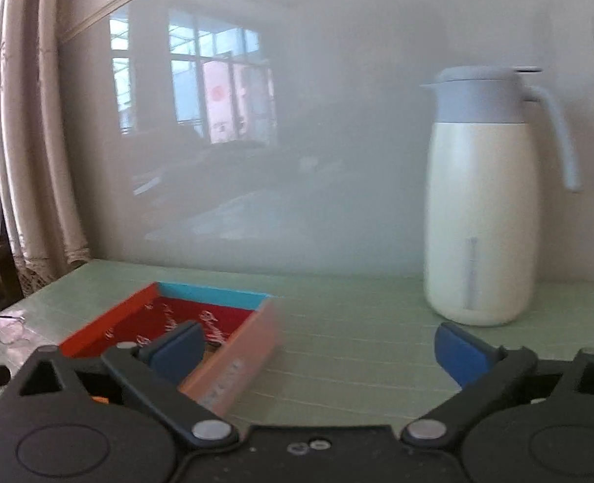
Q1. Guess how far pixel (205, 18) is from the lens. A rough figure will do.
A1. approximately 0.51 m

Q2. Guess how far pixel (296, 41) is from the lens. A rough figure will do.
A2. approximately 0.47 m

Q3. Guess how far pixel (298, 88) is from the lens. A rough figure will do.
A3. approximately 0.49 m

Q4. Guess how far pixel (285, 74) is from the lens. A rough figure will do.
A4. approximately 0.49 m

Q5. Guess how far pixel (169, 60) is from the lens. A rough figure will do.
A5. approximately 0.56 m

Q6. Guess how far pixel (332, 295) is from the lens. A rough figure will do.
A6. approximately 0.48 m

